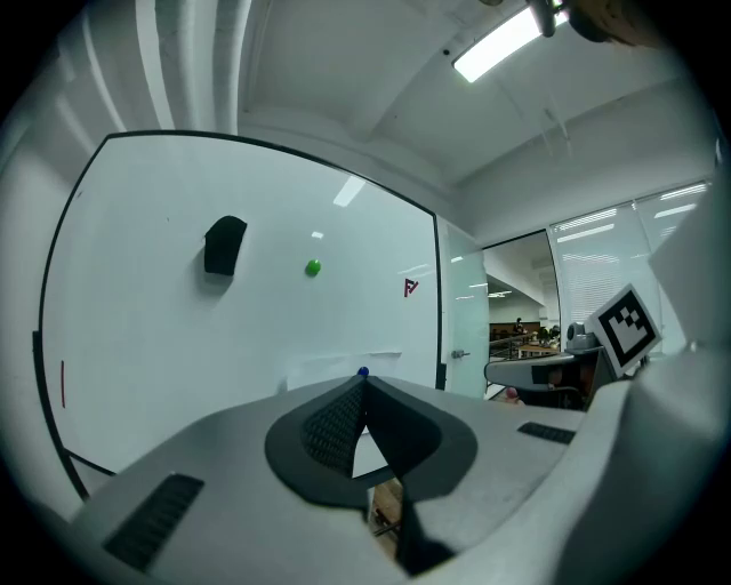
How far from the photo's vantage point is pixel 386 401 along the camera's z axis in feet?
0.270

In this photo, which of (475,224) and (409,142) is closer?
(409,142)

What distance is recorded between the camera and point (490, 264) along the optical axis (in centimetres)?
249.1

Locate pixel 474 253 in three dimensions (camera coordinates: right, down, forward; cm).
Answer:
(153.0, -56.7, 216.1)

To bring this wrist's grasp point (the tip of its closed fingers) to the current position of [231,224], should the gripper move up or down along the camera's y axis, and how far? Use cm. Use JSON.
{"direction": "up", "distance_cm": 18.1}

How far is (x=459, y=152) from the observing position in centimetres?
187.4

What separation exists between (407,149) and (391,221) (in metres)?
2.292

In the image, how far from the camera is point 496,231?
207.7 centimetres

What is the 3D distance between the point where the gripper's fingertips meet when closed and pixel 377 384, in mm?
15

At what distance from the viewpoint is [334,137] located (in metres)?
1.444

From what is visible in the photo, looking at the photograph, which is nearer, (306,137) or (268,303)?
(268,303)

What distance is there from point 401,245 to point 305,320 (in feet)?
1.175

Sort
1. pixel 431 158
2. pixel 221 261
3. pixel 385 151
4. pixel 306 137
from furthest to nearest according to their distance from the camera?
pixel 431 158
pixel 385 151
pixel 306 137
pixel 221 261

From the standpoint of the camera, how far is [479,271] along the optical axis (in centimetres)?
214.7

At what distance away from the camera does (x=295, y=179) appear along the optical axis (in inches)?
14.49

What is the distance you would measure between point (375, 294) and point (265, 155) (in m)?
0.462

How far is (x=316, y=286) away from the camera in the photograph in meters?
0.372

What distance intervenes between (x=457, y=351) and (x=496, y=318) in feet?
8.584

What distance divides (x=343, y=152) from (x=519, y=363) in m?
2.058

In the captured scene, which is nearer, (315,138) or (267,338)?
(267,338)

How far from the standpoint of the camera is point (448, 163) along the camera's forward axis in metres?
2.105

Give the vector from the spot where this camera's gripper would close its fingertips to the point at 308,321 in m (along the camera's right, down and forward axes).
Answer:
(-0.128, 0.007, 0.244)

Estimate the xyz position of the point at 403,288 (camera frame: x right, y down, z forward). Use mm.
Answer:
(112, -14, 501)

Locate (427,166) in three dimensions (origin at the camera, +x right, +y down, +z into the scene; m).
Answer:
(0.932, -1.913, 2.167)

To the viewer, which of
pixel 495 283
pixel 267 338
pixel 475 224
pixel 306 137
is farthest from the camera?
pixel 495 283

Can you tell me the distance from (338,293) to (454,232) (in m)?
2.098

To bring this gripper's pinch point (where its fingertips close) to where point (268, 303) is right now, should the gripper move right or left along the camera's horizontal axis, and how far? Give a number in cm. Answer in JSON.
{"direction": "left", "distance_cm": 20.0}
